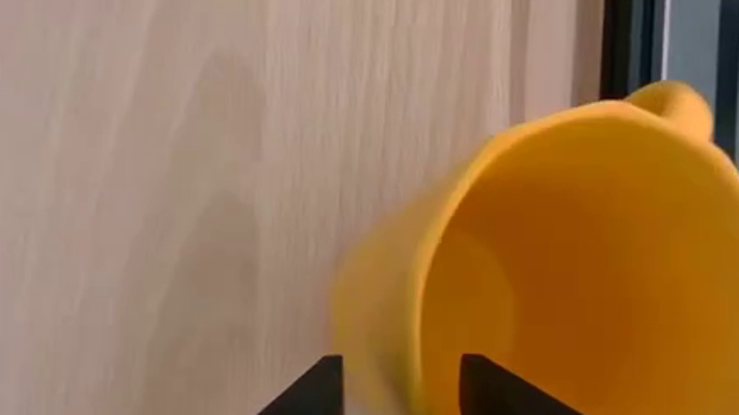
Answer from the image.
tool tip to the handle located at (668, 99), distance please
Report lengths in centimeters. Number only.
8.9
Measured only along the gripper's pointing direction, how far away from the fingertips is the orange ceramic mug located at (581, 262) in centimeters? Number only.
5.1
What's the sideways correction so the jaws line up with the orange ceramic mug located at (581, 262) in centimeters?
right 5.3
